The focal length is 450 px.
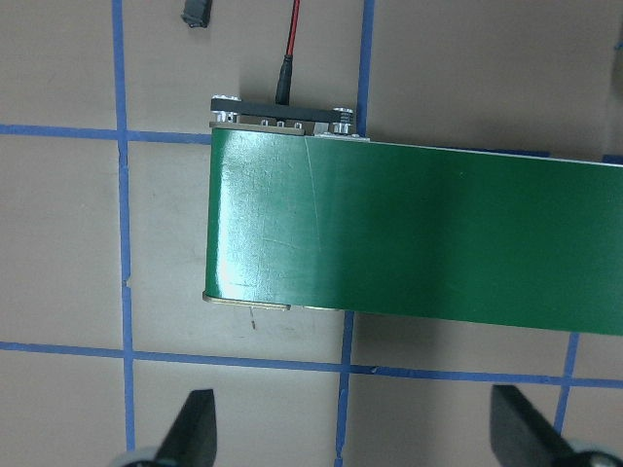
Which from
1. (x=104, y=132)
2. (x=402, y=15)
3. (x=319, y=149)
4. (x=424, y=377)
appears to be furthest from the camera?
(x=424, y=377)

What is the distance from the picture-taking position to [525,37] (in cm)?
42.5

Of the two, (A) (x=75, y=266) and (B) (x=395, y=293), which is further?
(A) (x=75, y=266)

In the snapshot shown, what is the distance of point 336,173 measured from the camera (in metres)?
0.385

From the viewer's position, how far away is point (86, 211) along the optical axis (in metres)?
0.471

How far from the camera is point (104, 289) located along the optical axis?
0.488 metres

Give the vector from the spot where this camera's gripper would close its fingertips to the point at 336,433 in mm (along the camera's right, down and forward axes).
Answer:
(13, 167, 352)

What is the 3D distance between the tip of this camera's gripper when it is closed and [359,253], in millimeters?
242

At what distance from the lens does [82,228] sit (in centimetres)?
47.5

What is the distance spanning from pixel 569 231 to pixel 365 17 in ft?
0.880

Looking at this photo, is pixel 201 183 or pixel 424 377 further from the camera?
pixel 424 377

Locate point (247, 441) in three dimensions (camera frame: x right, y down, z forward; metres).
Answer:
(-0.076, 0.236, 0.518)

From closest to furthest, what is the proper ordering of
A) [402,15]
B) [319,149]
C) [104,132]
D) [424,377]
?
[319,149]
[402,15]
[104,132]
[424,377]

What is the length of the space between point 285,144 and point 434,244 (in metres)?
0.155

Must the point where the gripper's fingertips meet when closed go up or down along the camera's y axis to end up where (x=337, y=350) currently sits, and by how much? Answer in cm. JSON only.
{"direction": "down", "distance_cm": 6.9}

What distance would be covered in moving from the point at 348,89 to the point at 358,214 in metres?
0.133

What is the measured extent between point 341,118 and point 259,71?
0.330 feet

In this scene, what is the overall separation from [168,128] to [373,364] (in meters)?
0.328

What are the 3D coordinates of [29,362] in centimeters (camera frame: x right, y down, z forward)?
(-32.1, 14.3, 50.7)

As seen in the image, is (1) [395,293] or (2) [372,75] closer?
(1) [395,293]

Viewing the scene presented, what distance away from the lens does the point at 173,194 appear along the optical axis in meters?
0.465

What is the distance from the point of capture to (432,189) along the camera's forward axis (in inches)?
15.17

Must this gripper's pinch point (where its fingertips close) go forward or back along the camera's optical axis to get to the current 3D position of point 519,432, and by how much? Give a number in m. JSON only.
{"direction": "back", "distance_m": 0.036}

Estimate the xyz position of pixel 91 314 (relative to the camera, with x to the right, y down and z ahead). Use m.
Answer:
(-0.244, 0.087, 0.494)

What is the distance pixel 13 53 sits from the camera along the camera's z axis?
0.442 metres

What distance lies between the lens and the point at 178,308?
489 mm

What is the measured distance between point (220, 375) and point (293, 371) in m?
0.082
